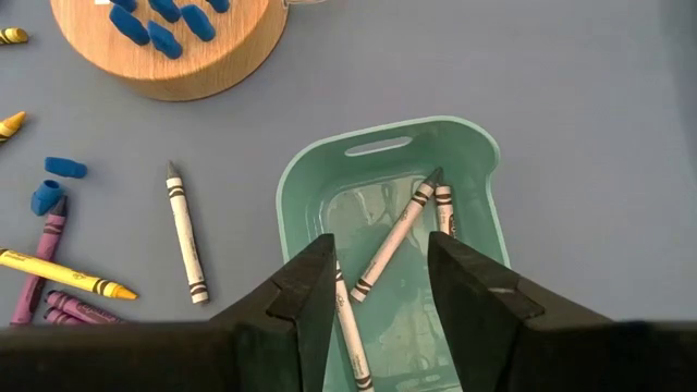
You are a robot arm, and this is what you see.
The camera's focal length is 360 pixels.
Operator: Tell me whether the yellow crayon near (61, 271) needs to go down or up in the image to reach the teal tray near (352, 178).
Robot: up
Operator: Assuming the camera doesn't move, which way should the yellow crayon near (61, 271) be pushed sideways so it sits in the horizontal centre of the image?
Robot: right
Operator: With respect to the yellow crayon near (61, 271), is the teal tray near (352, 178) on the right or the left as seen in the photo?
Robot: right
